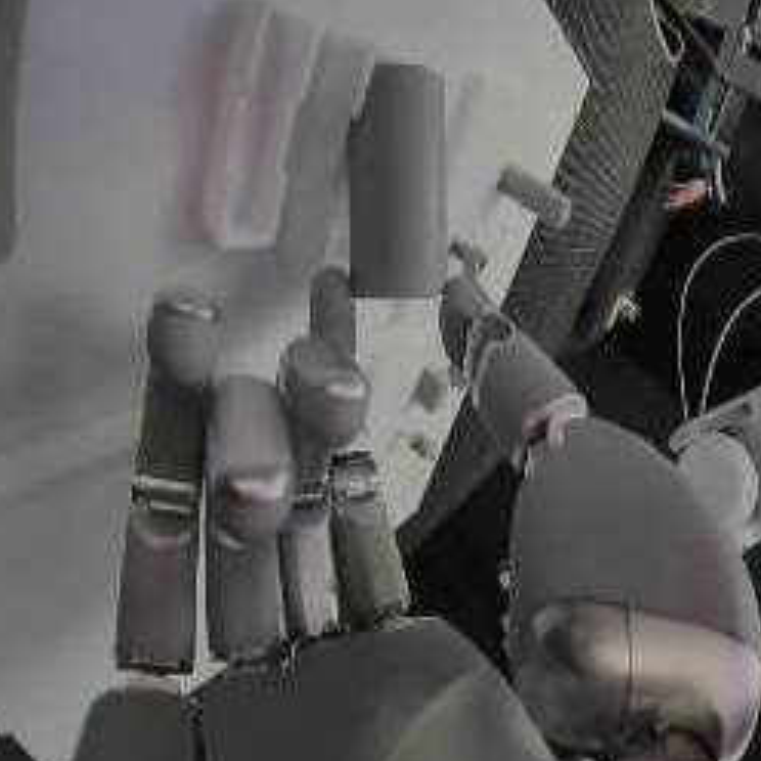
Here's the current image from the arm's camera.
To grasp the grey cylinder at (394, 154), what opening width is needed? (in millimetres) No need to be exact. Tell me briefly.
I'd estimate 29 mm.
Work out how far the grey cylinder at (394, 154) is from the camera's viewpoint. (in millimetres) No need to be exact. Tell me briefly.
Looks like 114 mm.
